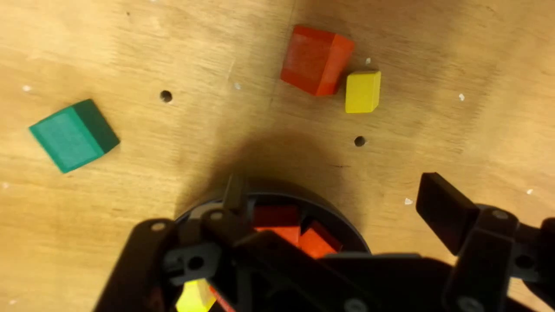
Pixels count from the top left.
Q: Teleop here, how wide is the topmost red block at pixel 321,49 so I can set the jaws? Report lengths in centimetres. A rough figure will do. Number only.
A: 4
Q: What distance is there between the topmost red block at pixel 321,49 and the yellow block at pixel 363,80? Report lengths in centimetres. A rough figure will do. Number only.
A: 4
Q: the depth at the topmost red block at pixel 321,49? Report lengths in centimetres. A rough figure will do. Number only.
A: 21
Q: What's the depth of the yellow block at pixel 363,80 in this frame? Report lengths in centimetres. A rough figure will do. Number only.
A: 23
